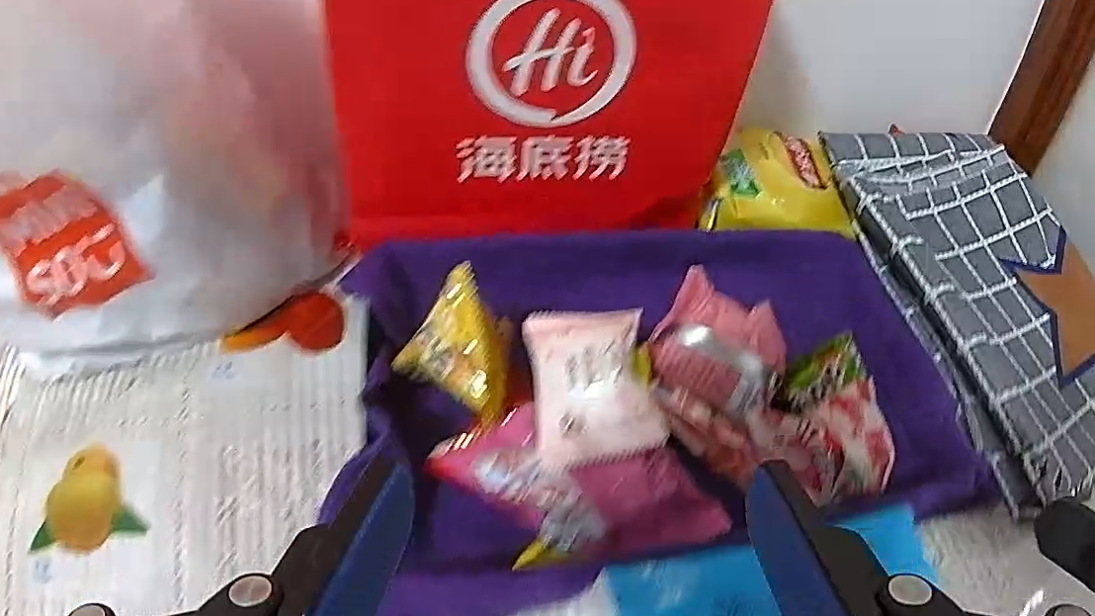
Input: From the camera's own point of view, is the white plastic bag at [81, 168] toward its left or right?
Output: Left.
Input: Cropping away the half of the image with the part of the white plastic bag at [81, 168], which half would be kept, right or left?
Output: Right.
